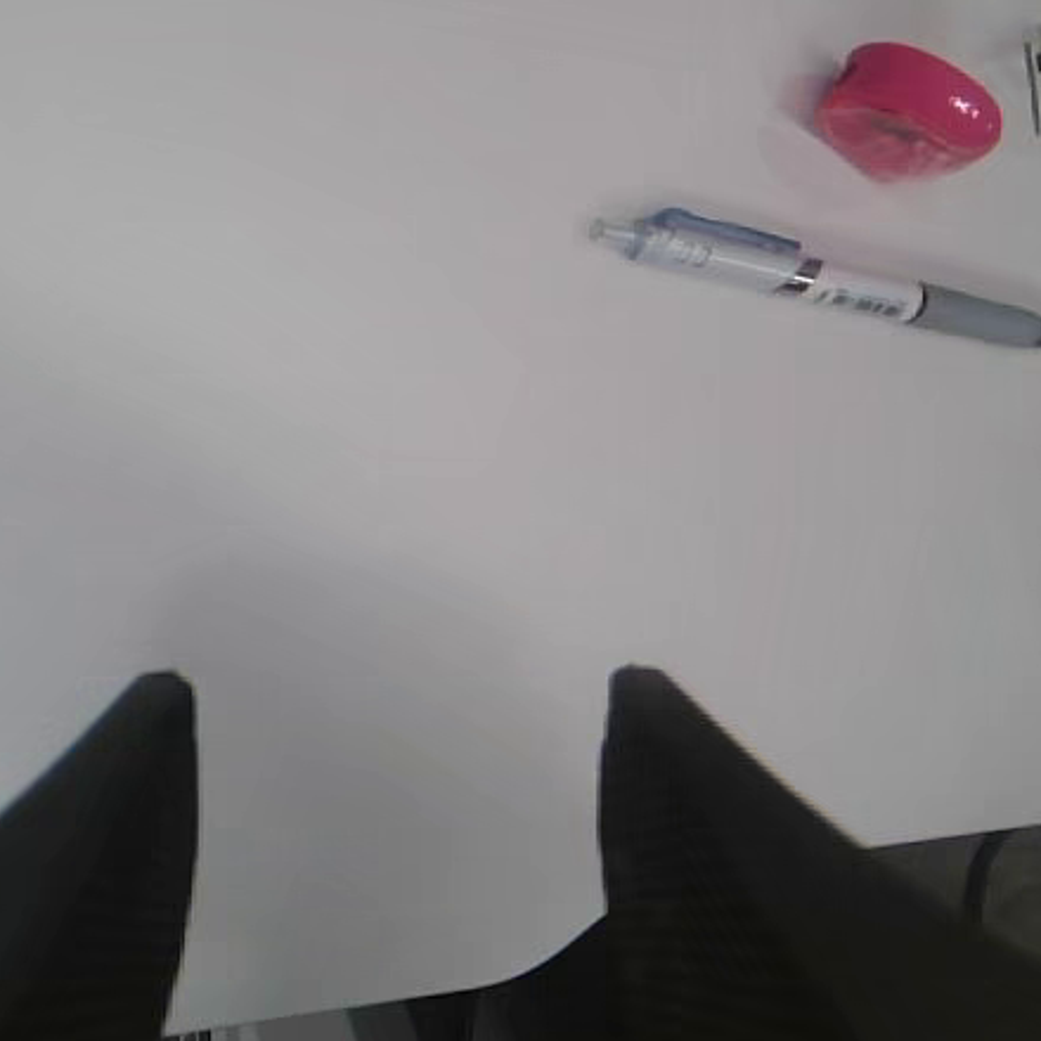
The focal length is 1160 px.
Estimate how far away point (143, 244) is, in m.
0.284
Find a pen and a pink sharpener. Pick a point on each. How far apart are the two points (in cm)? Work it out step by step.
Pen: at (675, 240), depth: about 30.3 cm
Pink sharpener: at (902, 110), depth: about 29.1 cm
Offset in the image plane: about 6.1 cm
Depth offset = 30.3 - 29.1 = 1.2 cm
Total distance = sqrt(offset in the image plane^2 + depth offset^2) = sqrt(6.1^2 + 1.2^2) = 6.2 cm
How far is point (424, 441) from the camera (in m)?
0.304
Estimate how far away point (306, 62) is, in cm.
28.8
